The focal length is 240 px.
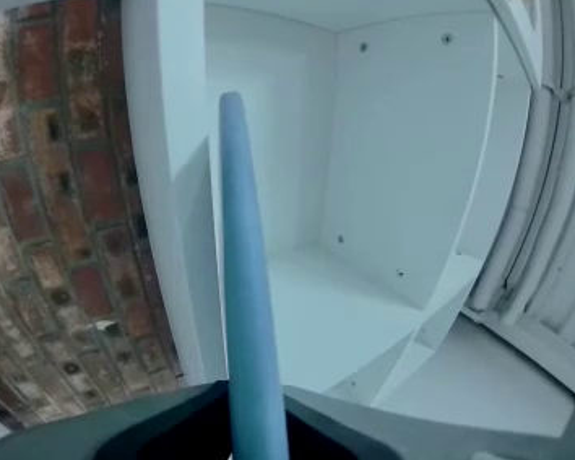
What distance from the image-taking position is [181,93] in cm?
7.0

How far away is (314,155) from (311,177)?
4.0cm

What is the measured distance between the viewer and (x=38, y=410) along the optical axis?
288mm

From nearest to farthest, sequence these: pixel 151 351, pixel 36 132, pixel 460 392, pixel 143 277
pixel 36 132, pixel 143 277, pixel 151 351, pixel 460 392

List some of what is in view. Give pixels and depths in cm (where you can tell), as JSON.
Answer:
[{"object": "blue book", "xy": [250, 389]}, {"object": "brick wall", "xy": [28, 210], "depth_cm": 23.3}]

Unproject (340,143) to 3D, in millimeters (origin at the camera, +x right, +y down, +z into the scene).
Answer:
(91, -148, 419)

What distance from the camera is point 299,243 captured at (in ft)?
1.574

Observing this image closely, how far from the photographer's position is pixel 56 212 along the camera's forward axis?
0.852 feet

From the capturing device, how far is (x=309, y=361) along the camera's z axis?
25.6cm

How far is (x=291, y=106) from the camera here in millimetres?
368

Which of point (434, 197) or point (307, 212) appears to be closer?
point (434, 197)

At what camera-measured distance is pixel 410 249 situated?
1.133ft

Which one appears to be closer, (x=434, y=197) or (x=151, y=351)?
(x=434, y=197)

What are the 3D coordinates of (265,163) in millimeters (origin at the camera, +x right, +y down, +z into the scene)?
(-33, -104, 379)

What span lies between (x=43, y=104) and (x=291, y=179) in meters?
0.383

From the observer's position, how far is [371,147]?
37.2cm

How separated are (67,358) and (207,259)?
19.48 inches

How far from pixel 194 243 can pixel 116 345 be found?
0.456 m
